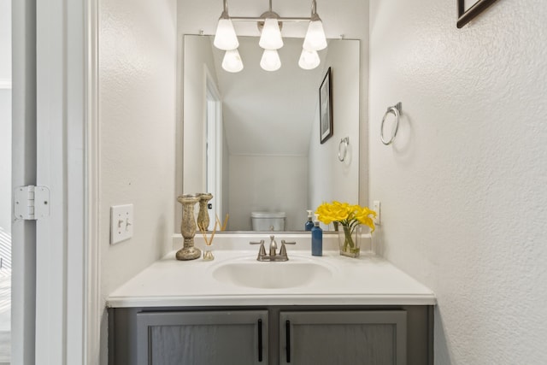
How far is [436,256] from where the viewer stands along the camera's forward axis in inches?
31.8

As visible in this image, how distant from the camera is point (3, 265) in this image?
7.13 ft

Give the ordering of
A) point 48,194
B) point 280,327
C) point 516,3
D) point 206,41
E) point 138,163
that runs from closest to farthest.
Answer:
point 516,3 → point 48,194 → point 280,327 → point 138,163 → point 206,41

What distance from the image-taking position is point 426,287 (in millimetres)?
846

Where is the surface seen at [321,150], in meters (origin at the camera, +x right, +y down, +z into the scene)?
(0.26, -0.17, 1.45)

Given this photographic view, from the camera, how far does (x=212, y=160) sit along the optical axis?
1437mm

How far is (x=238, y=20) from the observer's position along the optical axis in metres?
1.39

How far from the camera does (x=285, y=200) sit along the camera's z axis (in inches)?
56.3

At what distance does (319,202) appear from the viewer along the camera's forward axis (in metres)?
1.41

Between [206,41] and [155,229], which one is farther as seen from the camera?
[206,41]

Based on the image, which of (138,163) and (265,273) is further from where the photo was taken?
(265,273)

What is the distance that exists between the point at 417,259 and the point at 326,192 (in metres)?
0.58

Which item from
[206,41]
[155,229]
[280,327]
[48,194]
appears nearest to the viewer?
[48,194]

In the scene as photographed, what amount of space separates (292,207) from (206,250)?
19.5 inches

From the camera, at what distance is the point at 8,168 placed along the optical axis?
2.55 m

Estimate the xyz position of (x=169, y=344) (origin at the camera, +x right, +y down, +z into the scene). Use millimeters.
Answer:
(-308, 482, 792)

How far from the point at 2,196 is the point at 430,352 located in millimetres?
3684

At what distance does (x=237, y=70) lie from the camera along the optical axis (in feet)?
4.64

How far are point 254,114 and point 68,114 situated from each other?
3.00 ft

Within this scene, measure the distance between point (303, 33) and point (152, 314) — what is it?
4.69 ft

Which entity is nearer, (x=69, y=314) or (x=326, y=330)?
(x=69, y=314)

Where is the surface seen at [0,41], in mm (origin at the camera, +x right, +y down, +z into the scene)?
(-2014, -1040, 1968)

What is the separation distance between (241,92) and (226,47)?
0.75 feet
